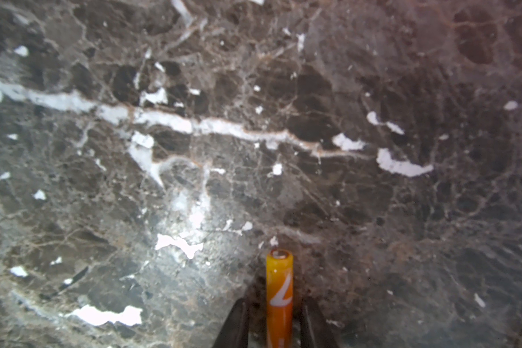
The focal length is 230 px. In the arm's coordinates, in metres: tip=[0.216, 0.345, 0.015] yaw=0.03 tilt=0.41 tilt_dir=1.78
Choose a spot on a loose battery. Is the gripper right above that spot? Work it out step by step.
Loose battery: at (279, 314)
Where the gripper would land: (270, 310)
Error right in the picture ~ 0.004 m
Error up in the picture ~ 0.002 m
Picture right, in the arm's axes = (cos(yaw), sin(yaw)) = (cos(0.03), sin(0.03)) = (1.000, 0.030)
Picture up, in the arm's axes = (-sin(yaw), cos(yaw)) = (-0.030, 1.000)
Move = error right * picture right + error up * picture up = 0.004 * (1.000, 0.030) + 0.002 * (-0.030, 1.000) = (0.004, 0.002) m
New position = tip + move = (0.216, 0.345) + (0.004, 0.002) = (0.220, 0.347) m
Distance to move = sqrt(0.004**2 + 0.002**2) = 0.004 m
Lined up (within 0.02 m)? 0.004 < 0.02, so yes
